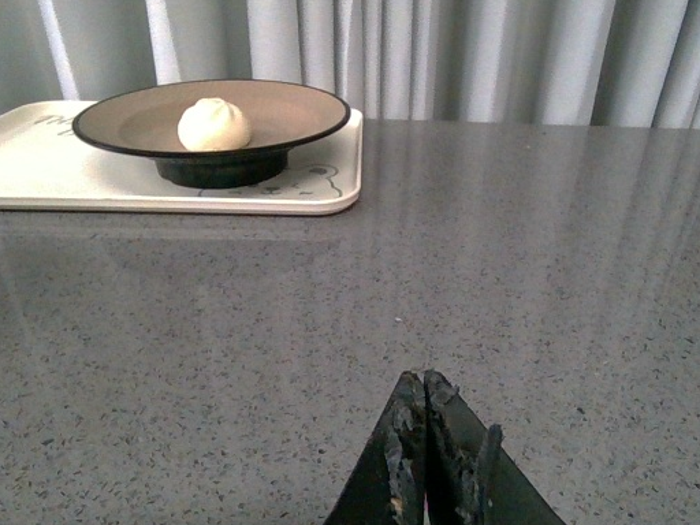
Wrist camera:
> Is distance camera to the point at column 688, row 64 smaller than 1400 millimeters?
yes
> How far does the camera sit from the point at column 595, row 166? Reply in plain English.
525 millimeters from the camera.
> which of the point at column 656, row 369 and the point at column 443, row 457 does the camera see from farther away
Reply in plain English.
It would be the point at column 656, row 369.
> how far is it the point at column 443, row 457 to the point at column 688, row 64
Reply in plain English.
~679 millimeters
> For the point at column 684, row 162 and the point at column 219, row 120, which is farther from the camera? Reply in plain English.
The point at column 684, row 162 is the farther one.
> Camera-to-point at column 544, row 442 range? Reply in plain English.
223 millimeters from the camera.
